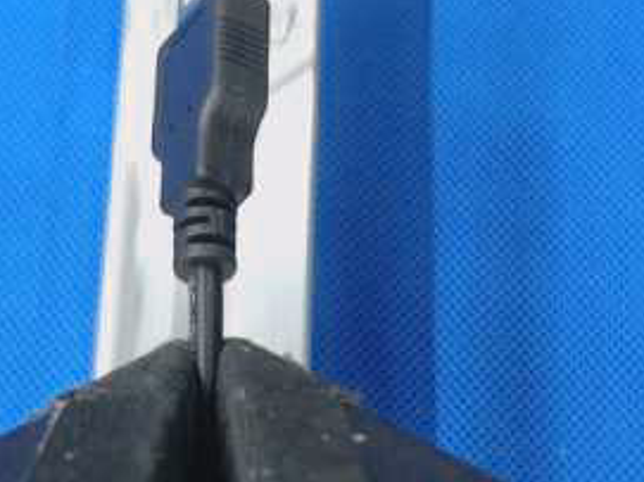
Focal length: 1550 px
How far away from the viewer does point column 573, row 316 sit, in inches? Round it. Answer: 10 in
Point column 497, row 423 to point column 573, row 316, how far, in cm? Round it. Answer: 2 cm
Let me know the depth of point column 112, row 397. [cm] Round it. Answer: 13 cm
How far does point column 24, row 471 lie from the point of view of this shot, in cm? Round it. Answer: 11 cm
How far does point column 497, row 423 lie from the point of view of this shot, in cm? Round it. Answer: 24 cm
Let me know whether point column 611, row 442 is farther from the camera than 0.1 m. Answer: yes
